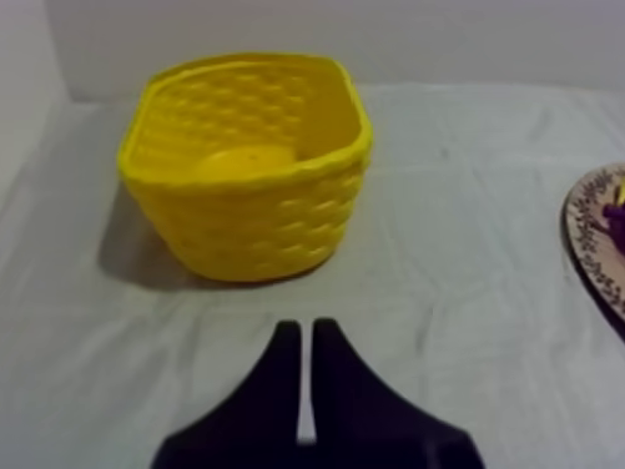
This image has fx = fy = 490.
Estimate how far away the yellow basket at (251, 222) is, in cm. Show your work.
Actual size: about 17.4 cm
Edges: (120, 167), (364, 167)
Size in pixels = 364 - 120 = 244 px
Depth = focal length * actual size / size in pixels = 490 * 17.4 / 244 = 34.9 cm
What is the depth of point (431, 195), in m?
0.469
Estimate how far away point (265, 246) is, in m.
0.349
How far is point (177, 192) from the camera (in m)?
0.308
